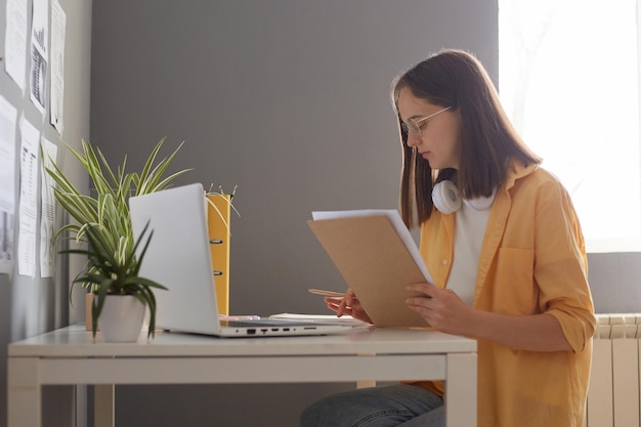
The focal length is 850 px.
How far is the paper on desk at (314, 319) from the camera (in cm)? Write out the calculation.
Opposite edges: (269, 316), (370, 324)
Real size ≈ 24.6 cm
Size in pixels = √((370 - 269)² + (324 - 316)²) = 101 px
Distance = focal length · real size / size in pixels = 850 · 24.6 / 101 = 207.0 cm
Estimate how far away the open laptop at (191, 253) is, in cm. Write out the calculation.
Opposite edges: (129, 200), (350, 329)
Real size ≈ 43.1 cm
Size in pixels = √((350 - 129)² + (329 - 200)²) = 256 px
Distance = focal length · real size / size in pixels = 850 · 43.1 / 256 = 143.1 cm
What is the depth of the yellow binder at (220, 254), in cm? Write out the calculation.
Opposite edges: (218, 193), (225, 316)
Real size ≈ 30.0 cm
Size in pixels = √((225 - 218)² + (316 - 193)²) = 123 px
Distance = focal length · real size / size in pixels = 850 · 30.0 / 123 = 207.3 cm
